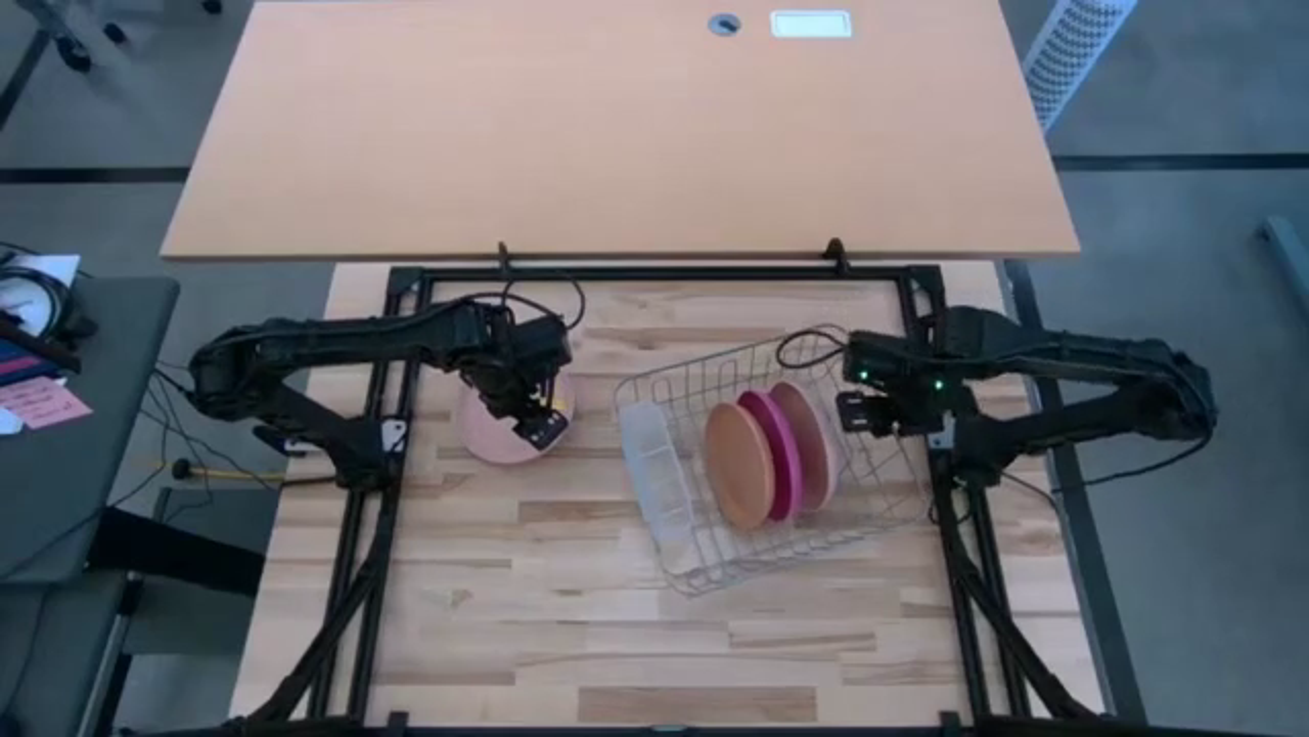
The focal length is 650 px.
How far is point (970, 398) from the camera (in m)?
0.85
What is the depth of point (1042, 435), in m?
0.82
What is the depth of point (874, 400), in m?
0.88
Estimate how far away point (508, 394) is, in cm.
84.2
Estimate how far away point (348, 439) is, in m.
0.88
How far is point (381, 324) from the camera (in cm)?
70.4
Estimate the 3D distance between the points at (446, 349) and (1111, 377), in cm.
69.8
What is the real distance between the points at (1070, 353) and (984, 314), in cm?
9.1
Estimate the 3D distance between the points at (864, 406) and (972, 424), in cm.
14.5
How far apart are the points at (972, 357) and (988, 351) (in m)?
0.02
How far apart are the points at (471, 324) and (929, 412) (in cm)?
56.0
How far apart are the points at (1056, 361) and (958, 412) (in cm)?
18.1
